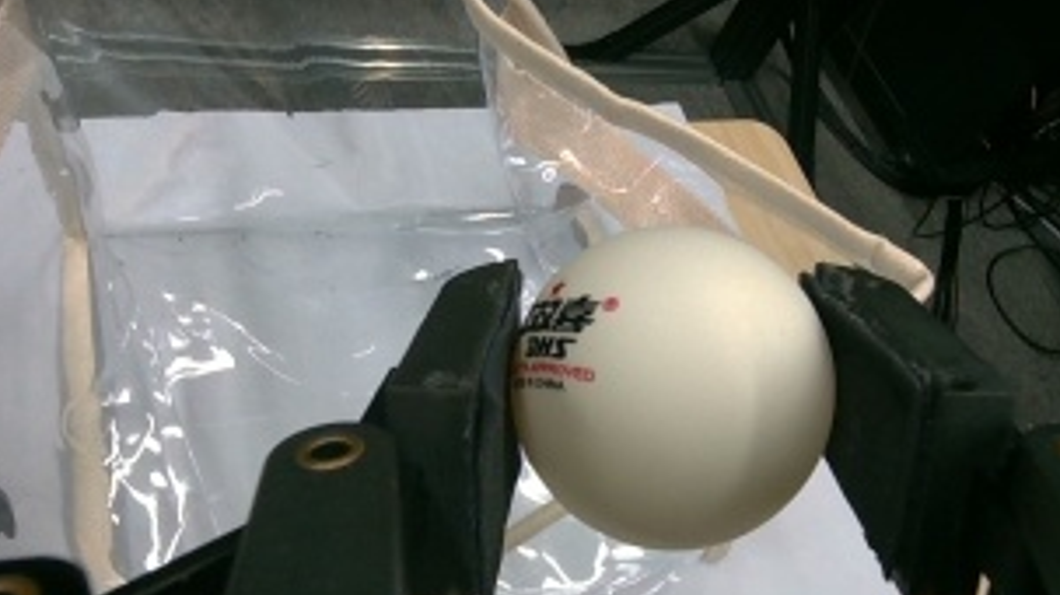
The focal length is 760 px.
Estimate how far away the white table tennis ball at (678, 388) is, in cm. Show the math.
Real size ≈ 3.6 cm
Edges: (516, 388), (834, 388)
Size in the image = 834 − 516 = 318 px
Distance = focal length × real size ÷ size in the image = 760 × 3.6 ÷ 318 = 8.6 cm
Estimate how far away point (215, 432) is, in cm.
30.8
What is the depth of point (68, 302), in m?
0.313
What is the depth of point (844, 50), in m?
1.477
